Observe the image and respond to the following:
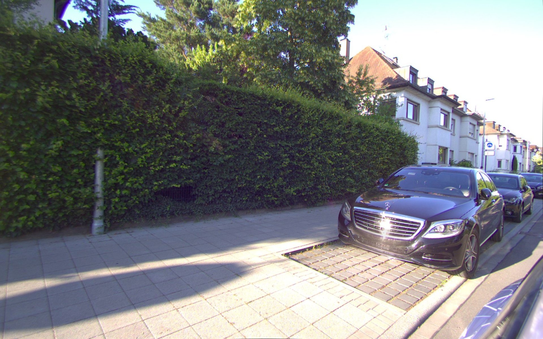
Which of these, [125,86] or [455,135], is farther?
[455,135]

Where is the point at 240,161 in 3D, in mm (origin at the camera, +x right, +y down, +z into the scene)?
(-639, -113, 6505)

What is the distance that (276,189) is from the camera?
725 cm

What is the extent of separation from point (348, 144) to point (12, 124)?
8.07 metres

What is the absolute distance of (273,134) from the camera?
696 centimetres

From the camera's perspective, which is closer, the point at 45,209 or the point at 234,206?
the point at 45,209

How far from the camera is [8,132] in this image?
390cm

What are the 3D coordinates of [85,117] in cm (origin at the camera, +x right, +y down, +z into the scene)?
(-289, -74, 445)

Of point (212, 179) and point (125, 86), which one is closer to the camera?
point (125, 86)

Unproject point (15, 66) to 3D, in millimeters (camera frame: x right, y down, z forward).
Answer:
(-3409, -1301, 3801)

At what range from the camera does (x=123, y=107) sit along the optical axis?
477 centimetres

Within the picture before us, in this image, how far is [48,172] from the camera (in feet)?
14.0

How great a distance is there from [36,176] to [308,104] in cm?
599

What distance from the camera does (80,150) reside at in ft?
14.4

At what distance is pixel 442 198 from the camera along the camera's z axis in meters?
4.23

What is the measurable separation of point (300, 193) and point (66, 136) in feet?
19.1

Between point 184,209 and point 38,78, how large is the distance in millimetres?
3181

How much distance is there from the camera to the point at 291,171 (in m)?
7.63

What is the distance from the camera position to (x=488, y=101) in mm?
23083

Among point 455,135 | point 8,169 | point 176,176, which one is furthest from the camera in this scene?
point 455,135

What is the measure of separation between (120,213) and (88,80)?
86.1 inches

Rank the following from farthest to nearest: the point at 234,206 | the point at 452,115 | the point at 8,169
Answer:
1. the point at 452,115
2. the point at 234,206
3. the point at 8,169

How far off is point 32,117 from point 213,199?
3425 millimetres
